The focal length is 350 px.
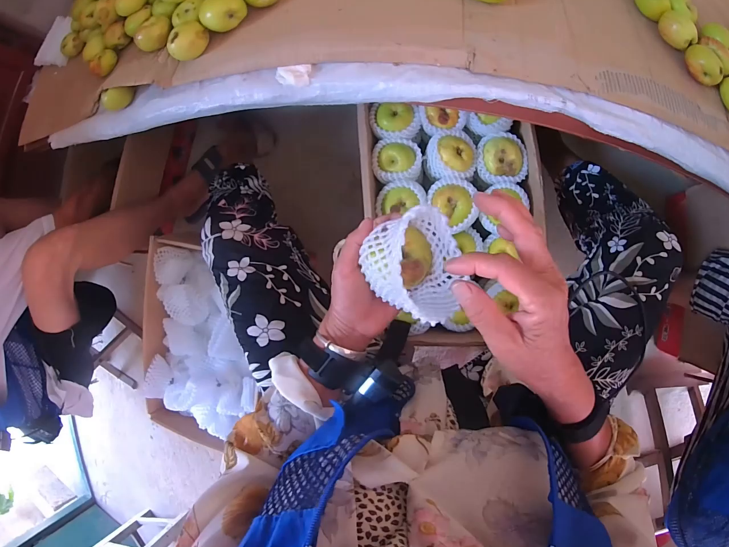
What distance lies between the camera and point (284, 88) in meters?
0.364

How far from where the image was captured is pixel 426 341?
1.690ft

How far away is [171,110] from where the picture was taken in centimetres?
40.0

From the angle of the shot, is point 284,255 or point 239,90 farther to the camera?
point 284,255

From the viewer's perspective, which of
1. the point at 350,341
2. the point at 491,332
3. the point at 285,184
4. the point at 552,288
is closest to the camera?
the point at 552,288

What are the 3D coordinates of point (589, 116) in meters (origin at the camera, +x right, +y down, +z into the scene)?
(0.240, -0.177, 0.293)

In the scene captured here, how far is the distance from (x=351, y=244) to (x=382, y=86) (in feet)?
0.601

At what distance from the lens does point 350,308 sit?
32.0 cm

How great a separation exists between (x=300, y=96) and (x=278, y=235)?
214mm

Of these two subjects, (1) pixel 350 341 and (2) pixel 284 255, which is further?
(2) pixel 284 255

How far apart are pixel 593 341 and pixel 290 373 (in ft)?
1.181

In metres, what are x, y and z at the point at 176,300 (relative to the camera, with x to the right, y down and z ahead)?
(-0.349, 0.043, 0.580)

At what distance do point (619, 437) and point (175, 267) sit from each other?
733mm

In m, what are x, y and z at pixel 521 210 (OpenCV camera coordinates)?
(0.111, -0.047, 0.229)

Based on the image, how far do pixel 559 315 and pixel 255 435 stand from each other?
0.296 metres

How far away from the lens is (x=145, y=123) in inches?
16.36

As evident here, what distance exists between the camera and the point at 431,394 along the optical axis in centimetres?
34.9

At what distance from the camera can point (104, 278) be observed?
87.3 cm

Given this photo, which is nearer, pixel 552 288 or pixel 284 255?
pixel 552 288

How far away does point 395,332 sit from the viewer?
51.2 centimetres

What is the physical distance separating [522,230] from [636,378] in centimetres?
75.5

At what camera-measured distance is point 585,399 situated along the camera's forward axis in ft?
0.752

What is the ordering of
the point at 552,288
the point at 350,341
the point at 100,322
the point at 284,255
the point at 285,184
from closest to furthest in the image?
the point at 552,288 → the point at 350,341 → the point at 284,255 → the point at 100,322 → the point at 285,184
